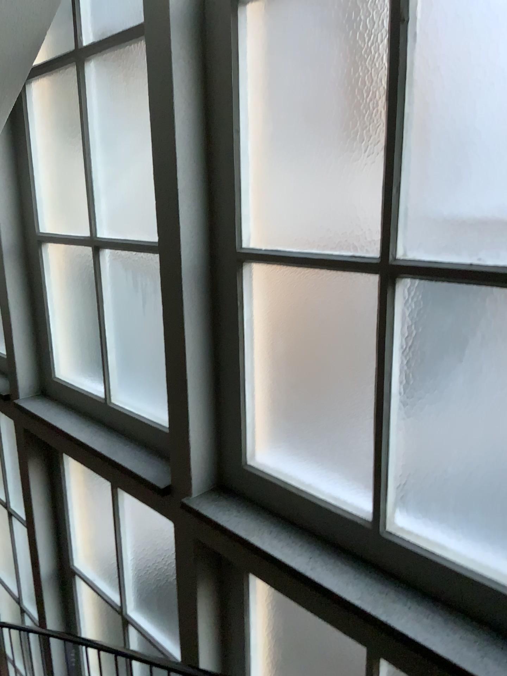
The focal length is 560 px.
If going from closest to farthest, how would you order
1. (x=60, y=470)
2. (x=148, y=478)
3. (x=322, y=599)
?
1. (x=322, y=599)
2. (x=148, y=478)
3. (x=60, y=470)

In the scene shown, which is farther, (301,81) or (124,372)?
(124,372)

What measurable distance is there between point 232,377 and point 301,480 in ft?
1.54

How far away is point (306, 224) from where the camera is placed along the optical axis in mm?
1803

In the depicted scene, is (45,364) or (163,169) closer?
(163,169)

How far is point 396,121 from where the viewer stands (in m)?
1.50

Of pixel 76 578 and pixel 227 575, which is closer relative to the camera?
pixel 227 575

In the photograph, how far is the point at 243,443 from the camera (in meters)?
2.26

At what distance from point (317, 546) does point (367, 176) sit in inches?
47.4

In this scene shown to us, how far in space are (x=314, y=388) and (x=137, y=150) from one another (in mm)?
1376

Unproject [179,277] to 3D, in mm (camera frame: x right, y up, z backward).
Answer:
(-264, 193, -2037)

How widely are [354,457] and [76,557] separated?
2.83 m

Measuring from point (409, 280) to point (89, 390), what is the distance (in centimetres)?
224

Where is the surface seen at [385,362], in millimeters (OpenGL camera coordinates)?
(393, -92, -1658)

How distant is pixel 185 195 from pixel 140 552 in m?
2.08

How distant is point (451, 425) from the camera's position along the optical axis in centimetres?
155

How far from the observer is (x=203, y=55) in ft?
6.27

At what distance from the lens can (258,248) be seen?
201 centimetres

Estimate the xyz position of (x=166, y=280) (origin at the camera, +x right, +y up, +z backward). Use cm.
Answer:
(-32, 19, -207)

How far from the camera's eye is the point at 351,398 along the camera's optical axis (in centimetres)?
181

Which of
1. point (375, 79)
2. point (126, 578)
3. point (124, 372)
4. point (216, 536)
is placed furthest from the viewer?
point (126, 578)

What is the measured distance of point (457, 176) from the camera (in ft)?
4.65

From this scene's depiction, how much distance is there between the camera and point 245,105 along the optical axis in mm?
2092
